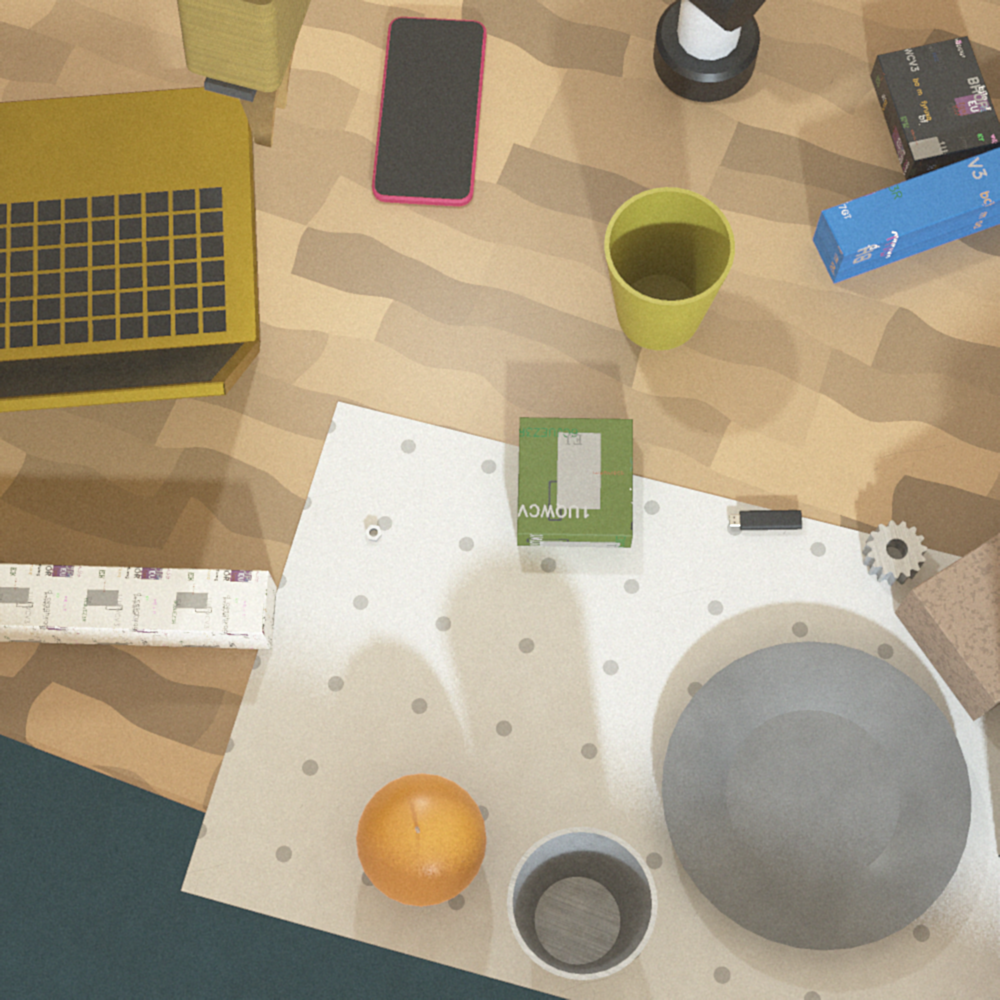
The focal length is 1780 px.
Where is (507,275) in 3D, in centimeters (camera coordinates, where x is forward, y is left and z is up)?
(124.7, -0.5, 15.7)

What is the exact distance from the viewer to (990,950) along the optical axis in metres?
1.097

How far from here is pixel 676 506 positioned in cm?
119.0

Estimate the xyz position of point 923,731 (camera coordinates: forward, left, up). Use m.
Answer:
(1.126, -0.267, -0.146)

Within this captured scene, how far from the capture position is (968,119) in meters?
1.247

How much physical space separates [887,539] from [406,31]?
0.507 m

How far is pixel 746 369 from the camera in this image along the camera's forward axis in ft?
4.008

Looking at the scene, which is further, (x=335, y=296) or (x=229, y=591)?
(x=335, y=296)

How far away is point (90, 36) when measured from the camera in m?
1.314

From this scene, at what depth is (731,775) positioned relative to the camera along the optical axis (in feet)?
3.705

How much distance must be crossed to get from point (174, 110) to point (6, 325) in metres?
0.198

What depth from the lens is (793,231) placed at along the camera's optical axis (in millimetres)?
1254

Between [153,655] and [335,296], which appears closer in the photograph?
[153,655]

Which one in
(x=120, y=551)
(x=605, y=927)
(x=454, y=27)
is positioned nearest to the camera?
(x=605, y=927)

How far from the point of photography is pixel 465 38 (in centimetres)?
129.8

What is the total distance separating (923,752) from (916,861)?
6.8 centimetres

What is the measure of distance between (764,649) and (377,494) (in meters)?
0.276

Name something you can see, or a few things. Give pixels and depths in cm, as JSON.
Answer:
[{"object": "plug", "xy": [767, 520], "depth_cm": 117.9}, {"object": "gear", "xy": [899, 542], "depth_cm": 116.6}]
